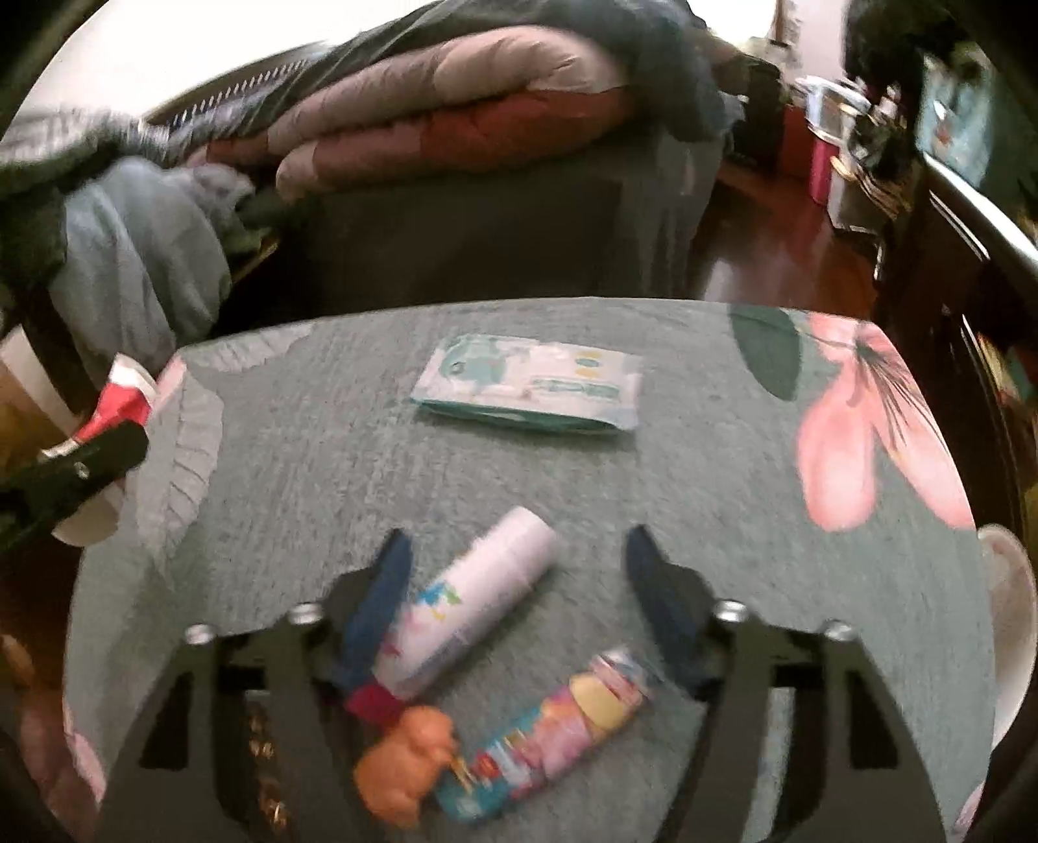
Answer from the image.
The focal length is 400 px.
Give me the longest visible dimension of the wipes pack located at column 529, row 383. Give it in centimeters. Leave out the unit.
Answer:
9.6
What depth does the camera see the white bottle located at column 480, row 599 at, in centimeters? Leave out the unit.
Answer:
10.8
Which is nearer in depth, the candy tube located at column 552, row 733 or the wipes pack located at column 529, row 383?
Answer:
candy tube
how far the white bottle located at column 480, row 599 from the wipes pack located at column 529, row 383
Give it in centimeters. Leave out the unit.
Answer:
8.9
